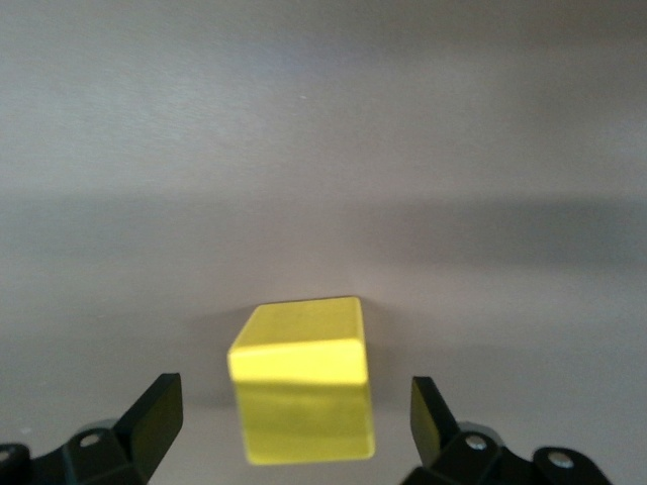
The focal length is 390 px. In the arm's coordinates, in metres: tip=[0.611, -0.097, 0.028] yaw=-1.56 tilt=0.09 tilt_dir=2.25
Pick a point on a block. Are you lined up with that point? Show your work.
Block: pixel (303, 394)
Going straight down, the gripper lands at: (300, 386)
Gap right in the picture ≈ 0.003 m
Gap up in the picture ≈ 0.007 m, after correcting for the viewing angle (in raw pixels, the point is below the landing spot)
Picture right, in the arm's axes = (cos(yaw), sin(yaw)) = (cos(-1.56), sin(-1.56)) = (0.011, -1.000)
Picture up, in the arm's axes = (-sin(yaw), cos(yaw)) = (1.000, 0.011)
Move = gap right × picture right + gap up × picture up = 0.003 × (0.011, -1.000) + 0.007 × (1.000, 0.011) = (0.007, -0.003) m
Goal = tip + move = (0.611, -0.097) + (0.007, -0.003) = (0.618, -0.100) m
Distance to move = √(0.007² + (-0.003)²) = 0.008 m
Lined up (within 0.02 m)? 0.008 < 0.02, so yes
